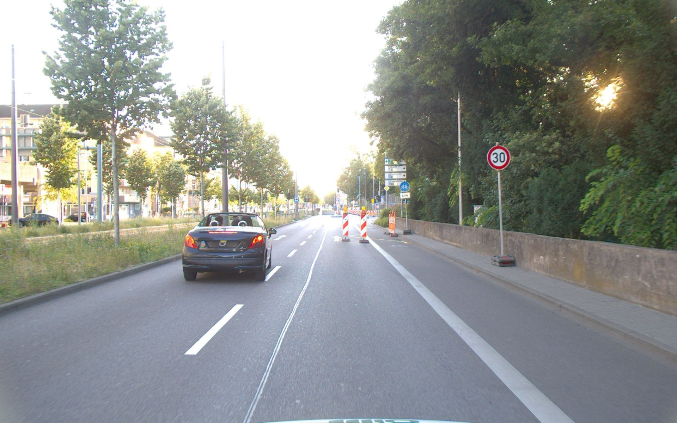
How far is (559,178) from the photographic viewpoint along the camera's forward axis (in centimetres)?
1399

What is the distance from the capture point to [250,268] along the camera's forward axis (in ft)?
35.9

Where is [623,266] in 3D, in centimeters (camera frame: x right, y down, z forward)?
(441, 87, 897)

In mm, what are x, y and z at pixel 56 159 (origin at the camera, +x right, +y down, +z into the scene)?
(-17112, -2730, 33911)

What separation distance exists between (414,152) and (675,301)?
70.0 feet

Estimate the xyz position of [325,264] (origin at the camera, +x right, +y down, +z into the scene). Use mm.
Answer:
(-496, 1465, 15521)

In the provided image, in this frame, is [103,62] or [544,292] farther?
[103,62]

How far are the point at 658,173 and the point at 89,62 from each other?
13420 mm

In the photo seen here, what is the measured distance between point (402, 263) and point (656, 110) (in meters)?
7.56

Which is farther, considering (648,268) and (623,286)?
(623,286)

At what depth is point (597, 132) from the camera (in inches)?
432

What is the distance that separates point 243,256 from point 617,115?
746 centimetres

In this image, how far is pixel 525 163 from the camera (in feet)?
52.6

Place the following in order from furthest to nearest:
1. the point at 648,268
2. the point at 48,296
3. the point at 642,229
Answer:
the point at 642,229, the point at 48,296, the point at 648,268

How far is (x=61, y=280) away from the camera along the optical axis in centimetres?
1005

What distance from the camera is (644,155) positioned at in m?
9.86

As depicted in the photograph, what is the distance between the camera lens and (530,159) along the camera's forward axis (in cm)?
1543

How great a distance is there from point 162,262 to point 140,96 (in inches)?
163

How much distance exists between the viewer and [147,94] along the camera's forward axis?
14844mm

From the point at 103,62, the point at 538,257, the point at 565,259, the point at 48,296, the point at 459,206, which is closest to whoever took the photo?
the point at 48,296

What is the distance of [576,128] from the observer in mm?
14953

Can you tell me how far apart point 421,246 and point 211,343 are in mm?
18354

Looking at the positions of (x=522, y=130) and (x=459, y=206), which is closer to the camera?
(x=522, y=130)
